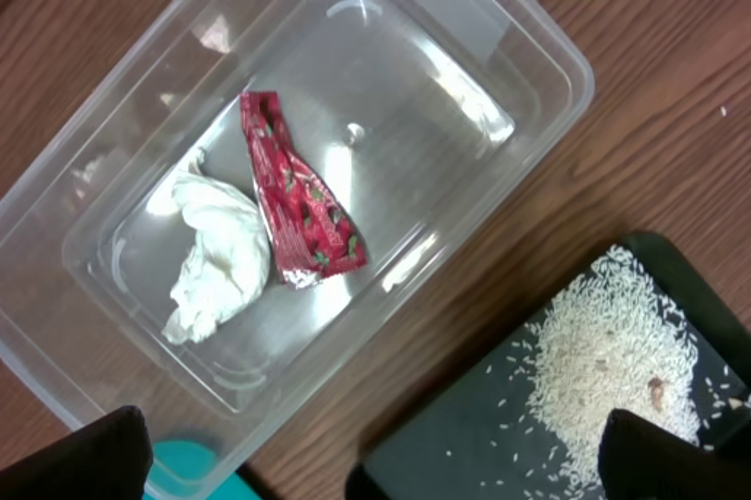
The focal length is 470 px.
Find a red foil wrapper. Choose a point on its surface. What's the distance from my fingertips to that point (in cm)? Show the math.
Where the fingertips would meet: pixel (371, 434), depth ≈ 9.5 cm
Red foil wrapper: pixel (320, 252), depth ≈ 31.3 cm
Forward = object depth − fingertip depth = 31.3 − 9.5 = 21.8 cm
Right of the fingertips ≈ -3.4 cm
Down from the fingertips ≈ -4.0 cm
Total distance = √(forward² + right² + down²) = √(21.8² + (-3.4)² + (-4.0)²) = 22.4 cm
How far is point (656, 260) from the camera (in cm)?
32.5
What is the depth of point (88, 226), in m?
0.34
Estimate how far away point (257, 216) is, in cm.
30.4
